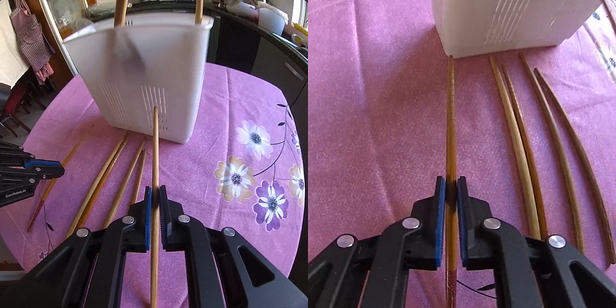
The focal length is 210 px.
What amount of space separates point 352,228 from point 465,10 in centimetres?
17.6

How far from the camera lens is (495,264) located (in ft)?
0.240

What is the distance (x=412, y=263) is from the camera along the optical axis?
7.1cm

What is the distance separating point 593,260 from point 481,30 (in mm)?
238

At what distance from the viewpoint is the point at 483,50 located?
162mm

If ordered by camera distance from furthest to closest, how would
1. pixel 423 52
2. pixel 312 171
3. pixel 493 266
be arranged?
pixel 423 52, pixel 312 171, pixel 493 266

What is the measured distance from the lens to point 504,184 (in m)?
0.162

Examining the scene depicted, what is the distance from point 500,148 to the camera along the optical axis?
165mm

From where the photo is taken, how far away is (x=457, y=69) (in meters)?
0.168

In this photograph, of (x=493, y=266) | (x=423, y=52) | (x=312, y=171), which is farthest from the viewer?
(x=423, y=52)

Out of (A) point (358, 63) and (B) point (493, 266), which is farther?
(A) point (358, 63)

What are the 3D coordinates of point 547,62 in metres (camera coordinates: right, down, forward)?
(0.087, -0.089, 0.182)

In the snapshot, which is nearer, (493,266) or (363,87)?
(493,266)

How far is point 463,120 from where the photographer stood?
0.535 ft

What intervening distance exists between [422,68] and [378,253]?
0.485ft

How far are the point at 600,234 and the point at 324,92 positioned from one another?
11.74 inches

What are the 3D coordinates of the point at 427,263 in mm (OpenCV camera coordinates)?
(-12, 42, 71)

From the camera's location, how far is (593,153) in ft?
0.581

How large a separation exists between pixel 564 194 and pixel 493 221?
0.114 metres

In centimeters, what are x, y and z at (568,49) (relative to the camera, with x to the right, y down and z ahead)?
(12.1, -11.3, 18.9)

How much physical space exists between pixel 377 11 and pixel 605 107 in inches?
10.47

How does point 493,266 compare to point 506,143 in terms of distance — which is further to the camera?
point 506,143

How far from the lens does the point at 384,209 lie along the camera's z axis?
146mm
